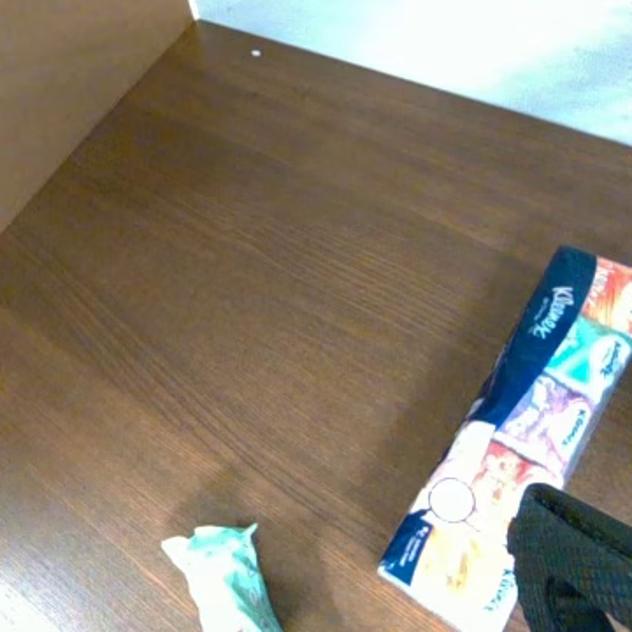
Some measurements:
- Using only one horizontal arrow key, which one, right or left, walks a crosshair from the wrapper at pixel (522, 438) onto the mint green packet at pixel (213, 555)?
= left
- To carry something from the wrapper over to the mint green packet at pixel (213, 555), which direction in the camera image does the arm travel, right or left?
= left
